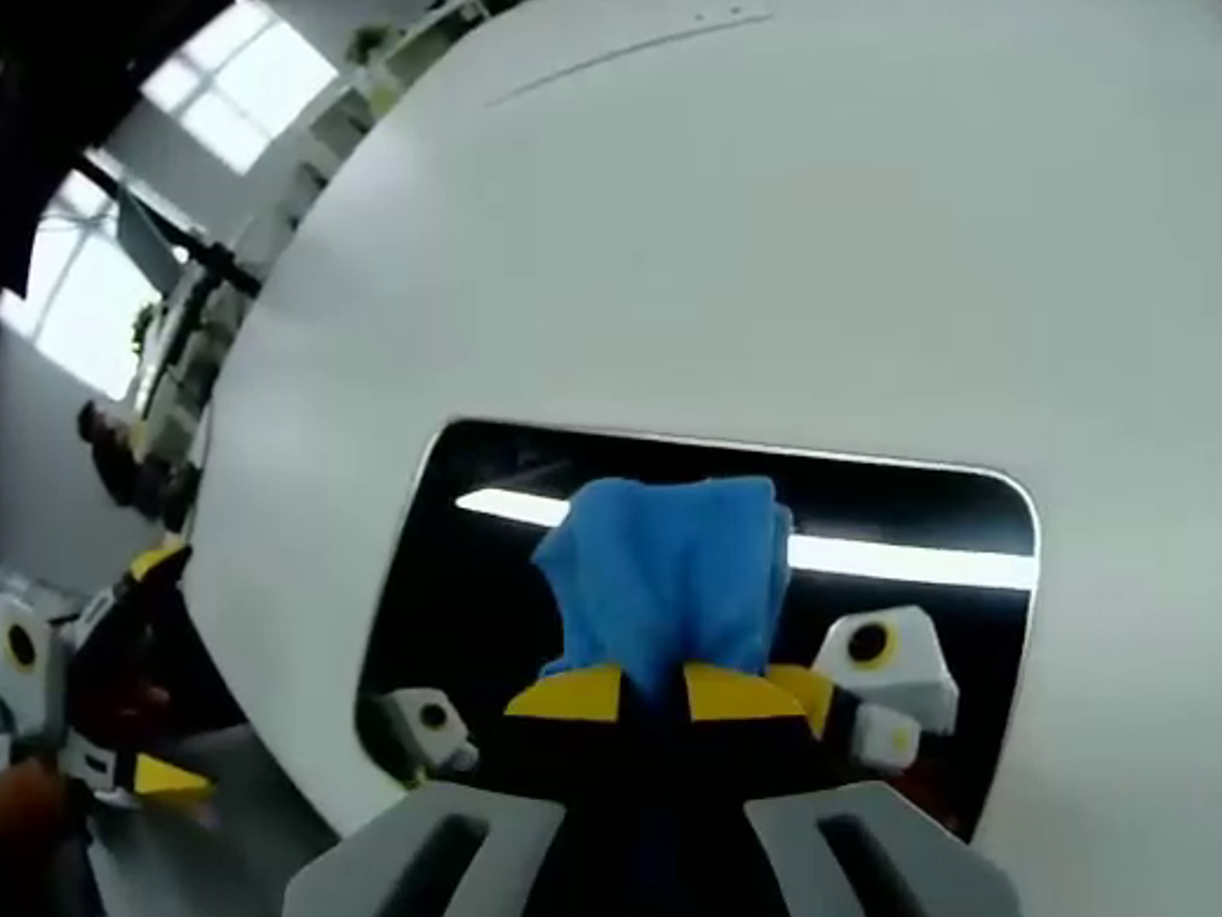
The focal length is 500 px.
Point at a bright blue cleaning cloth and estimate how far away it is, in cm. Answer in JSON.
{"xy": [666, 574], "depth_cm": 11.4}
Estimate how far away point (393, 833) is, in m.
0.047
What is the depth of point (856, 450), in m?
0.136
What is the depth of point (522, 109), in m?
0.363
